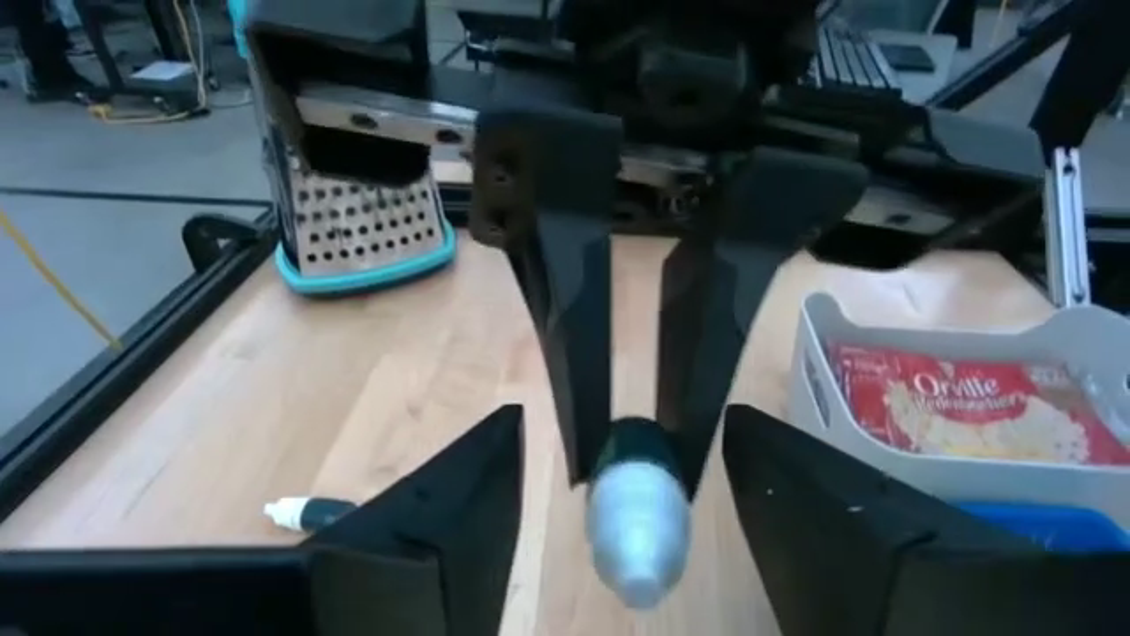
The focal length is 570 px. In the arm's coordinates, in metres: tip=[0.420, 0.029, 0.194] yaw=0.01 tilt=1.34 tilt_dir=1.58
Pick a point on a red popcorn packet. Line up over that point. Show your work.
Red popcorn packet: at (940, 407)
Going straight down, the gripper lands at: (620, 454)
Gap right in the picture ≈ 0.210 m
Gap up in the picture ≈ 0.176 m
Picture right, in the arm's axes = (cos(yaw), sin(yaw)) = (cos(0.01), sin(0.01)) = (1.000, 0.010)
Picture up, in the arm's axes = (-sin(yaw), cos(yaw)) = (-0.010, 1.000)
Move = gap right × picture right + gap up × picture up = 0.210 × (1.000, 0.010) + 0.176 × (-0.010, 1.000) = (0.208, 0.178) m
Goal = tip + move = (0.420, 0.029) + (0.208, 0.178) = (0.628, 0.207) m
Distance to move = √(0.208² + 0.178²) = 0.274 m
Lined up already (within 0.02 m)? 0.274 ≥ 0.02, so no
